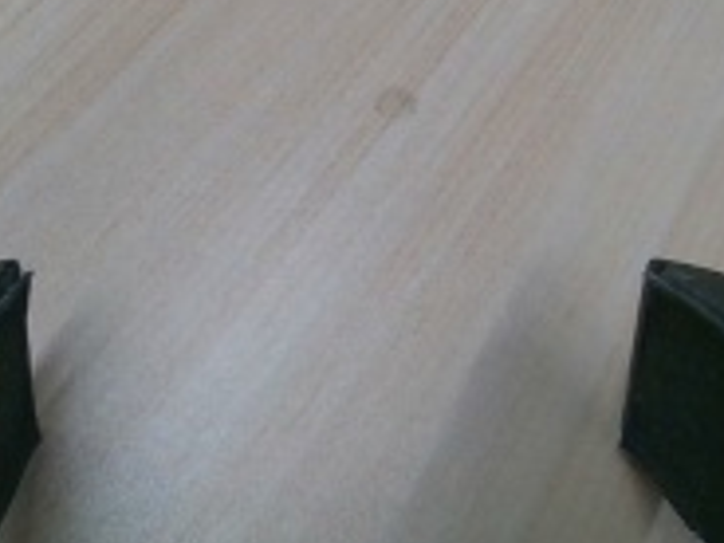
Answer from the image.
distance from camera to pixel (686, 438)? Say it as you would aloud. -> Three inches
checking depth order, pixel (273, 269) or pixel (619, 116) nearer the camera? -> Pixel (273, 269)
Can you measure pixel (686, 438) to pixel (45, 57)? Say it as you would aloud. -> Four inches
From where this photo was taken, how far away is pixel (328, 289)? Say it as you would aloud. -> Five inches
